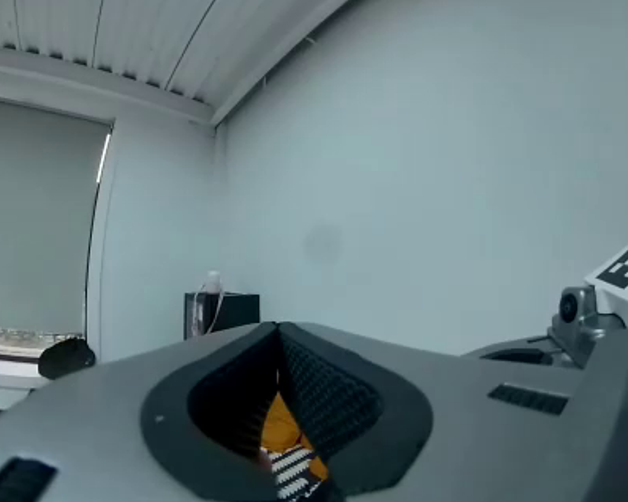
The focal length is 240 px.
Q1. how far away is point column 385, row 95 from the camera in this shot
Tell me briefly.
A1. Point column 385, row 95 lies at roughly 102.7 cm from the camera.

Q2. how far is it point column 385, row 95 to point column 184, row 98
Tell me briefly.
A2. The distance separating point column 385, row 95 and point column 184, row 98 is roughly 200.6 cm.

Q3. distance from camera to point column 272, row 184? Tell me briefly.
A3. Point column 272, row 184 sits 159.0 cm from the camera.

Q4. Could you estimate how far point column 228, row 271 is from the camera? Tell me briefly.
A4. From the lens, point column 228, row 271 is about 191.7 cm away.

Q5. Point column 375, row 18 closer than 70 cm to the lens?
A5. nope

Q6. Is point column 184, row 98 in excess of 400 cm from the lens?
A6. nope

